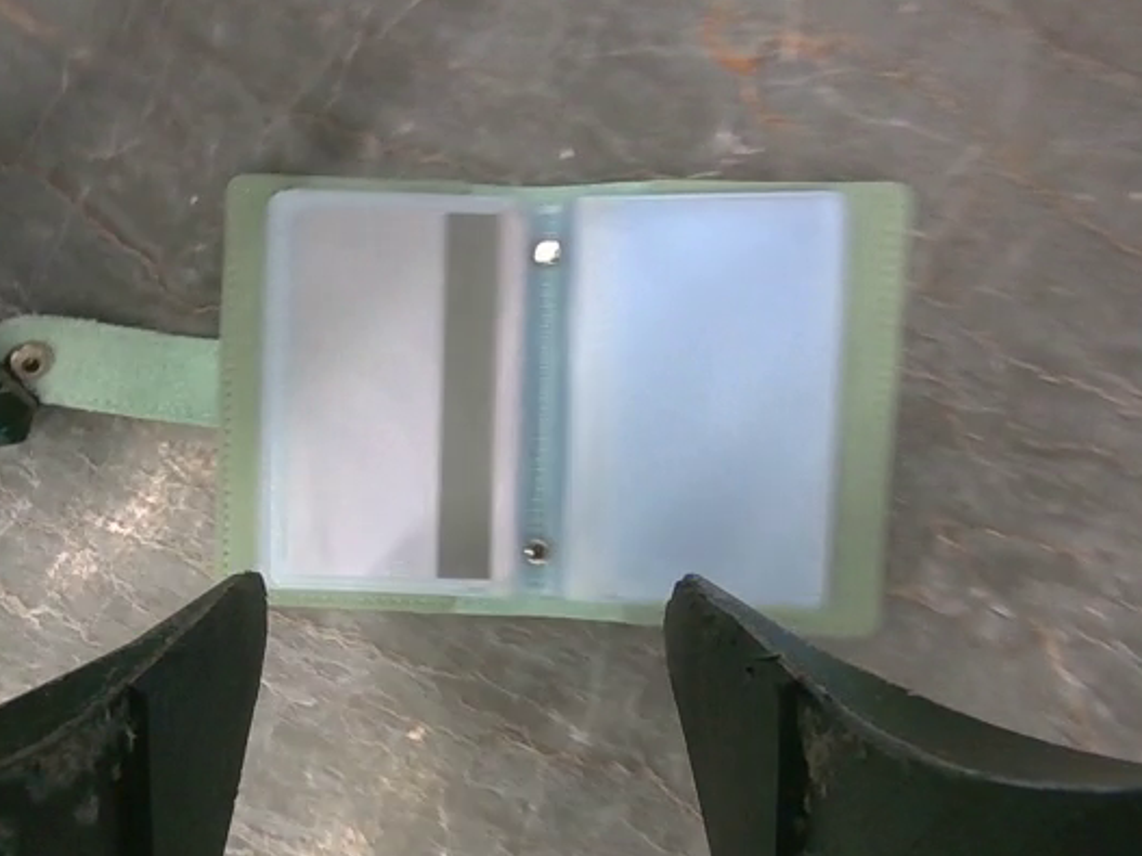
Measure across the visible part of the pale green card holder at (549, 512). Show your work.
Physical span ~ 20.8 cm
Edge pixels: (38, 366), (893, 411)
Span in the image = sqrt((893 - 38)**2 + (411 - 366)**2) = 856 px
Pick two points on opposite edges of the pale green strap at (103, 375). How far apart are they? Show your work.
Physical span ~ 2.1 cm
Edge pixels: (98, 409), (111, 326)
Span in the image = sqrt((111 - 98)**2 + (409 - 326)**2) = 84 px
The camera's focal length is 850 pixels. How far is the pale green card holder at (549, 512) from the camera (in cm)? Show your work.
Depth = focal length * physical span / span in the image = 850 * 20.8 / 856 = 20.7 cm
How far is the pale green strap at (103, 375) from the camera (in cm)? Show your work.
Depth = focal length * physical span / span in the image = 850 * 2.1 / 84 = 21.2 cm
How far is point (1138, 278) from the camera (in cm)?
20.4
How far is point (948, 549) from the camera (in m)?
0.209
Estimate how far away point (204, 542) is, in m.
0.214
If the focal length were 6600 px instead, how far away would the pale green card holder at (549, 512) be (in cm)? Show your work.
Depth = focal length * physical span / span in the image = 6600 * 20.8 / 856 = 160.4 cm
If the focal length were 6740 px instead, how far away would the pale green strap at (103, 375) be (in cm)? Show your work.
Depth = focal length * physical span / span in the image = 6740 * 2.1 / 84 = 168.5 cm
